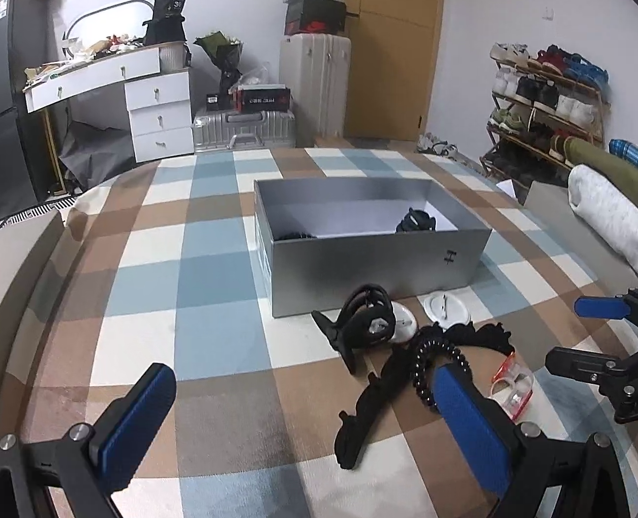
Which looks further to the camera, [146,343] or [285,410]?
[146,343]

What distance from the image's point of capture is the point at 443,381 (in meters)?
0.101

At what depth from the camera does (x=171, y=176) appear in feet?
1.326

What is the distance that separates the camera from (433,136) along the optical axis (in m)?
2.081

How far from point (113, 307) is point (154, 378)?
15.5 centimetres

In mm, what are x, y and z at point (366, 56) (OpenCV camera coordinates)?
(355, -1453, 1790)

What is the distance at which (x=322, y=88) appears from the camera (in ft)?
4.645

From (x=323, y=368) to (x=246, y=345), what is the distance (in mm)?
53

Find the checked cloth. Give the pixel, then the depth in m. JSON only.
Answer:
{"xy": [205, 290], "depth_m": 0.226}

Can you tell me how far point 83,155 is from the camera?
4.088 feet

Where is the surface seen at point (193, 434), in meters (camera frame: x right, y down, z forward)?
(-0.069, 0.096, 0.136)

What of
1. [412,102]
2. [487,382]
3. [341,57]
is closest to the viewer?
[487,382]

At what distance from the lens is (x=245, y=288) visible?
9.17 inches

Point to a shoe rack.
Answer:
[545, 103]

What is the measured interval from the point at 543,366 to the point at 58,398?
36.8 centimetres

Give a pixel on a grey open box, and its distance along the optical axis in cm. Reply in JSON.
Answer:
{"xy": [368, 261], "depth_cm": 20.2}

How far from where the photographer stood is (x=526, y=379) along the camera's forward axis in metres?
0.181

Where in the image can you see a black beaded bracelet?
(422, 362)

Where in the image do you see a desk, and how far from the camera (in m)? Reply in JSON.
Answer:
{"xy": [95, 75], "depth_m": 0.972}

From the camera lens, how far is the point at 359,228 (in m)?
0.303

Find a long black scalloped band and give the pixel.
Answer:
(373, 413)

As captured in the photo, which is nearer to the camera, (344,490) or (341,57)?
(344,490)

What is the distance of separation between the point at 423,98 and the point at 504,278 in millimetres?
2364
